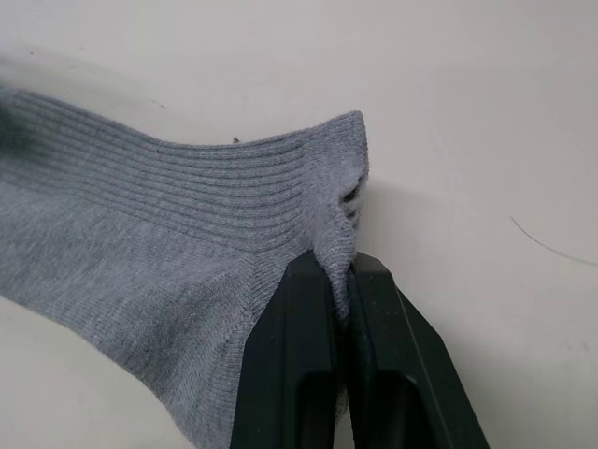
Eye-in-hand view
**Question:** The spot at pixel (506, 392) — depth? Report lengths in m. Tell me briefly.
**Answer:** From the lens, the spot at pixel (506, 392) is about 0.097 meters away.

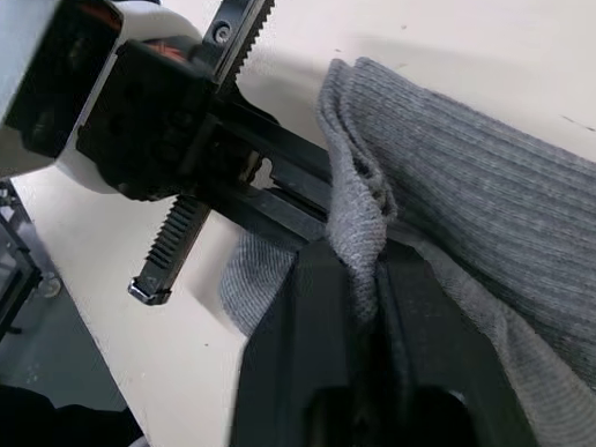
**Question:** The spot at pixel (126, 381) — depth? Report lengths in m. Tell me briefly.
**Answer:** From the lens, the spot at pixel (126, 381) is about 0.188 meters away.

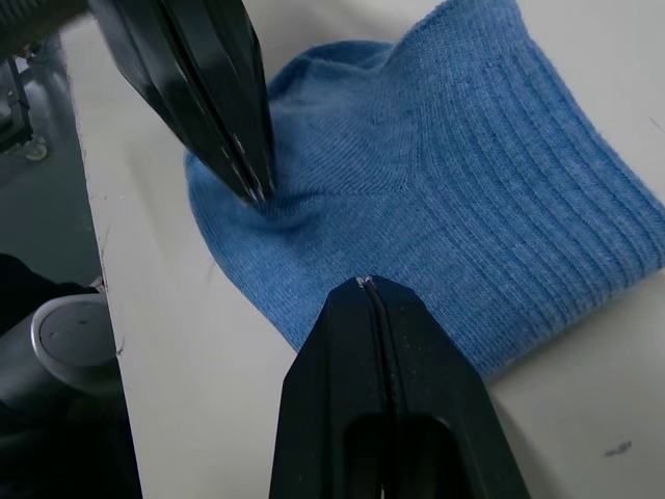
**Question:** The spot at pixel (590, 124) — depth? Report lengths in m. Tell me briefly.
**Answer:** From the lens, the spot at pixel (590, 124) is about 0.097 meters away.

